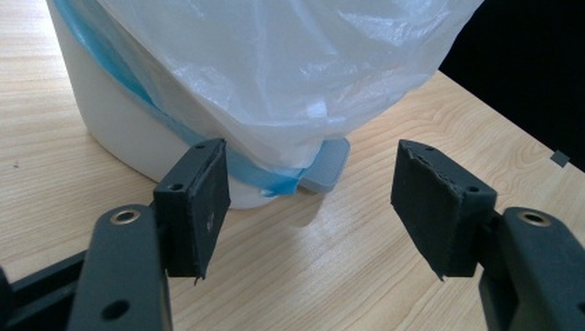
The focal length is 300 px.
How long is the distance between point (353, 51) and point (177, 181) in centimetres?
7.9

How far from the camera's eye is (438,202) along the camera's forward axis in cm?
8.3

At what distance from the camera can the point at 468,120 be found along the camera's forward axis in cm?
44.6

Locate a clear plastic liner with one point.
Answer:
[290, 76]

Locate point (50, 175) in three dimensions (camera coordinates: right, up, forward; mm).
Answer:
(-157, -7, 193)

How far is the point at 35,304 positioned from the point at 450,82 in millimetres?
612

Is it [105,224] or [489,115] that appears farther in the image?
[489,115]

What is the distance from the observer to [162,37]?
9.5 cm

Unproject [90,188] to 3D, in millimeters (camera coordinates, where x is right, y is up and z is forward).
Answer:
(-133, -15, 196)

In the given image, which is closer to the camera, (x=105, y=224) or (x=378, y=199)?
(x=105, y=224)

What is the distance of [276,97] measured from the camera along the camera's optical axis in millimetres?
119

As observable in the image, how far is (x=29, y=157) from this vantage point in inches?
7.76

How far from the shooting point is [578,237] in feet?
1.063

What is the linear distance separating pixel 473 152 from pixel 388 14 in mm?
346

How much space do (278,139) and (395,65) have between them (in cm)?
5.7

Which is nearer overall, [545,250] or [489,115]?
[545,250]

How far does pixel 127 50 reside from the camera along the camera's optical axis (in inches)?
5.14

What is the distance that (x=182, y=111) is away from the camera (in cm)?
14.3
